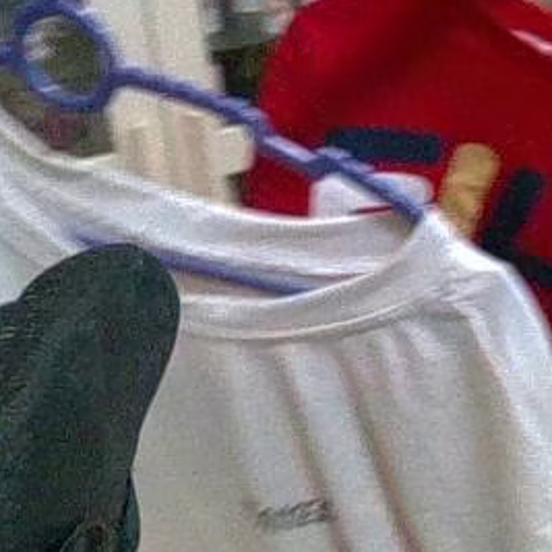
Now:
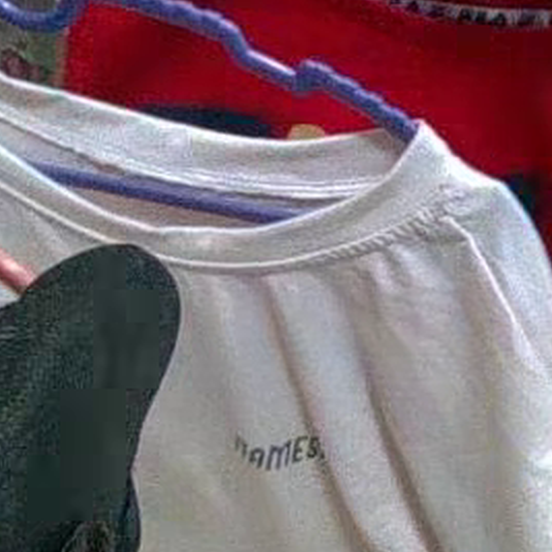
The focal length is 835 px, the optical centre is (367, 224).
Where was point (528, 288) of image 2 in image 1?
[530, 365]
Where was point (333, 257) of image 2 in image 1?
[344, 330]
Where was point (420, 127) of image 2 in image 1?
[429, 211]
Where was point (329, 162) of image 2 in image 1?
[342, 241]
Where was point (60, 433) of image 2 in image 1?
on the gripper
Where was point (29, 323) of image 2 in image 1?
on the gripper
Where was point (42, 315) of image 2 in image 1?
on the gripper
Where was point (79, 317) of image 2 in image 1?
on the gripper
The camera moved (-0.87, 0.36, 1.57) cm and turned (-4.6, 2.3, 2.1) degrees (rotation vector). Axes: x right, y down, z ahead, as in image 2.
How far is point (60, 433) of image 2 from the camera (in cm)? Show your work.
In image 1: it moves with the camera, so can't triangulate
Depth by eye: about 7.1 cm
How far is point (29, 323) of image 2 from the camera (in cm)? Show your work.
In image 1: it moves with the camera, so can't triangulate
Depth by eye: about 7.7 cm
